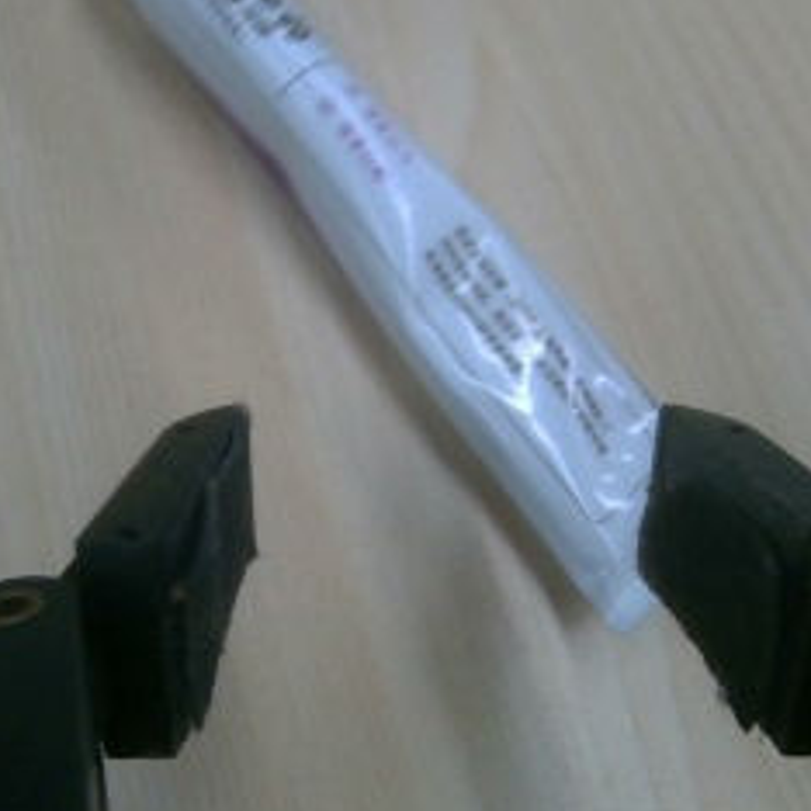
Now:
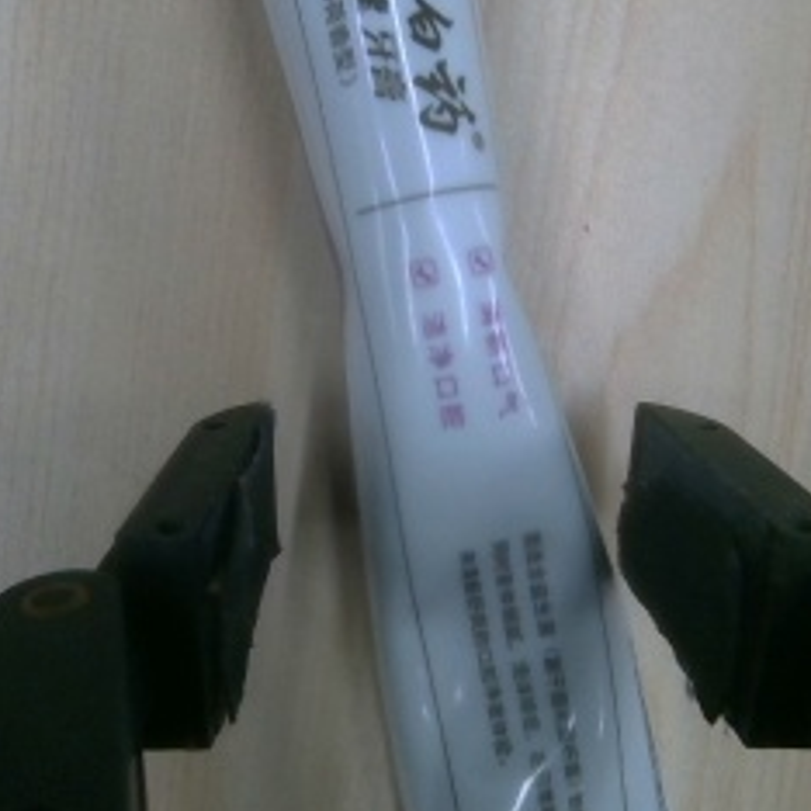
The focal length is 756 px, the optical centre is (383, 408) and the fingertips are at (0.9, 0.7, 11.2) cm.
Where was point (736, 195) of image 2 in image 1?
[488, 70]
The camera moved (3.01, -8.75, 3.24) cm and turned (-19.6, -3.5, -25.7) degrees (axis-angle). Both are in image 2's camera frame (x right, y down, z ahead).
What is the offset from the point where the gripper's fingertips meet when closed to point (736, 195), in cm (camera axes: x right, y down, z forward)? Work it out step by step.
Match in image 1: (488, 70)
Lens distortion: small
With the camera's turn undone = (488, 70) rotated by (19.6, 3.5, 25.7) degrees = (805, -191)
Shift in y = -191 - 195 = -386 px
Pixels from centre = -191 - 408 = -599 px
Depth = (focal length * move down - pixels from centre * move ahead) / shift = (756 * (-8.75) - (-599) * 3.24) / (-386) = (-6615 - (-1940.76)) / (-386) = -4674.24 / (-386) = 12.1 cm
Right of the camera = (x - centre x) * depth / focal length = (736 - 383) * 12.1 / 756 = 5.6 cm
Down from the camera = (y - centre y) * depth / focal length = (195 - 408) * 12.1 / 756 = -3.4 cm
From the fingertips = (right, down, depth) - fingertips = (5.6, -3.4, 12.1) - (0.9, 0.7, 11.2) = (4.7, -4.1, 0.9) cm
Between the fingers? no
